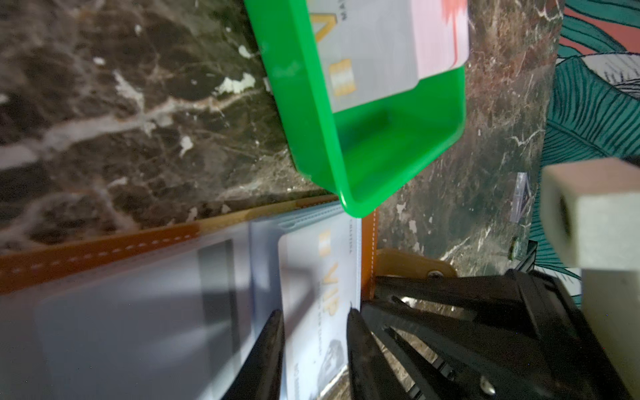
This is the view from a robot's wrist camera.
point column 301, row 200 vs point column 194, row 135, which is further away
Point column 301, row 200.
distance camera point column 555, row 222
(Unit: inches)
3.5 inches.
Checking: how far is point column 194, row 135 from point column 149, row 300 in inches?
2.2 inches.
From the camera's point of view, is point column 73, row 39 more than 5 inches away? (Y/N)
N.
